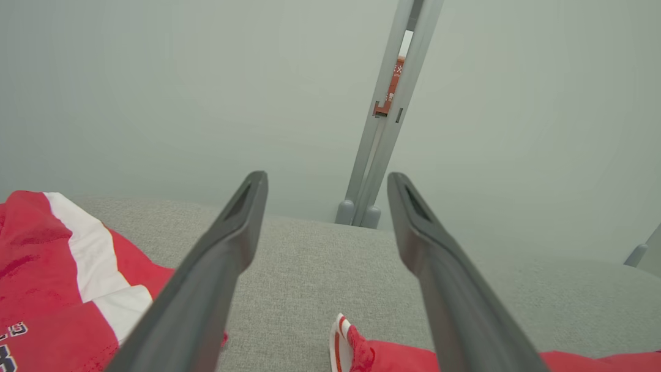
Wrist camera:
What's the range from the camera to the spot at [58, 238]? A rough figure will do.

29 cm.

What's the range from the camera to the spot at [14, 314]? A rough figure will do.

21 cm.

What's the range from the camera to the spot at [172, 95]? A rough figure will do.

61 cm.

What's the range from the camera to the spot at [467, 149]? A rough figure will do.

73 cm.

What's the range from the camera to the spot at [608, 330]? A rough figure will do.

38 cm.

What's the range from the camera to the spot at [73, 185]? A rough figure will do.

68 cm.

